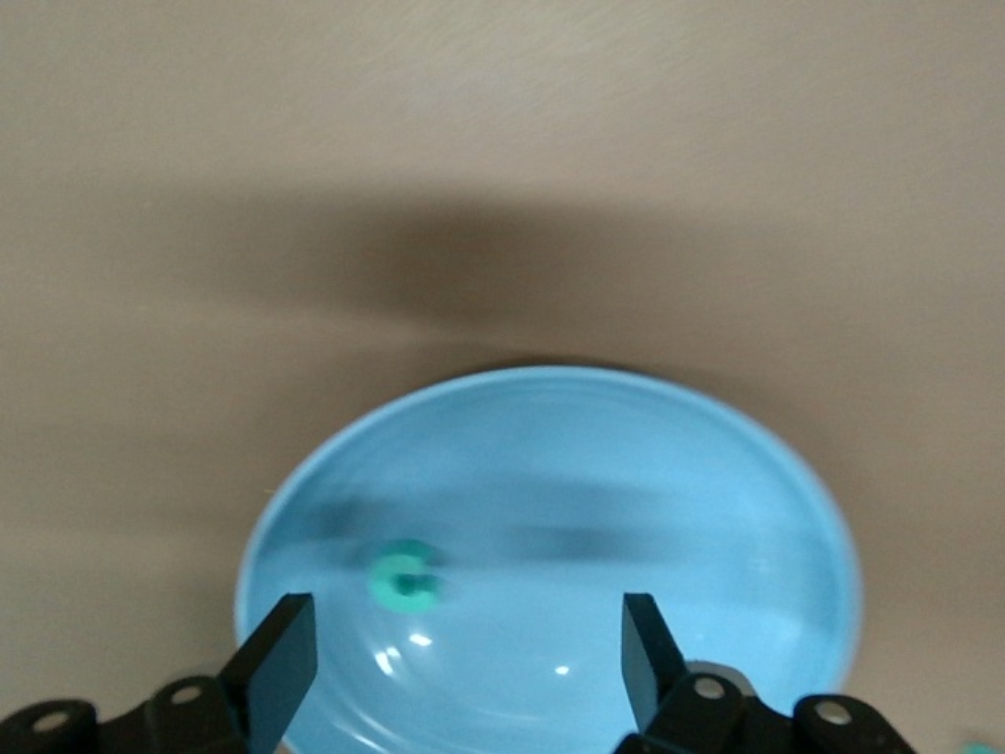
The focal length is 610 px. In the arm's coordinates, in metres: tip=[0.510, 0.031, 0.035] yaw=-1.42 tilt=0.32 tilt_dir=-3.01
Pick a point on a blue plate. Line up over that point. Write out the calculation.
Blue plate: pixel (468, 530)
Where the gripper would land: (476, 519)
Error right in the picture ≈ -0.003 m
Error up in the picture ≈ -0.005 m
Picture right, in the arm's axes = (cos(yaw), sin(yaw)) = (cos(-1.42), sin(-1.42)) = (0.150, -0.989)
Picture up, in the arm's axes = (-sin(yaw), cos(yaw)) = (0.989, 0.150)
Move = error right * picture right + error up * picture up = -0.003 * (0.150, -0.989) + (-0.005) * (0.989, 0.150) = (-0.005, 0.002) m
New position = tip + move = (0.510, 0.031) + (-0.005, 0.002) = (0.505, 0.033) m
Distance to move = sqrt((-0.005)^2 + 0.002^2) = 0.005 m
Lined up before moving (within 0.02 m)? 0.005 < 0.02, so yes
